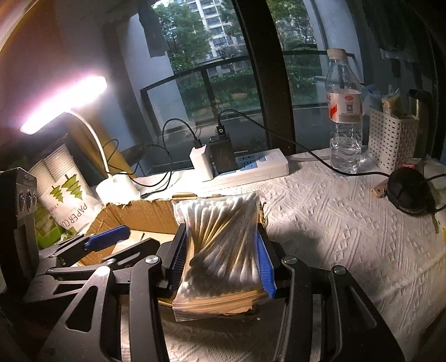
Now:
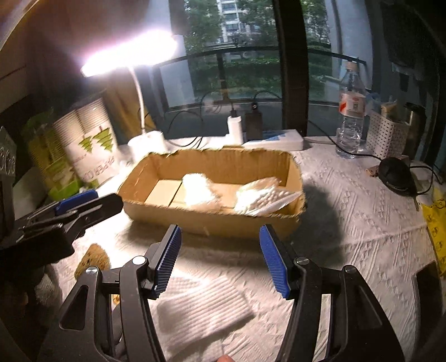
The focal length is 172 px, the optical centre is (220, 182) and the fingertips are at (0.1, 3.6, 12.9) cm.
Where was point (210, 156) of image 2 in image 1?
[163, 206]
